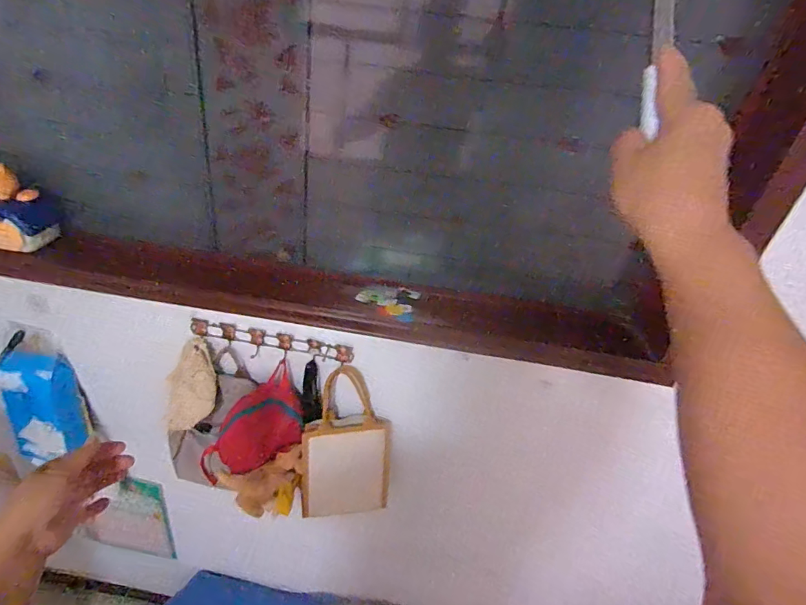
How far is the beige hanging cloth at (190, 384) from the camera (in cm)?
126.3
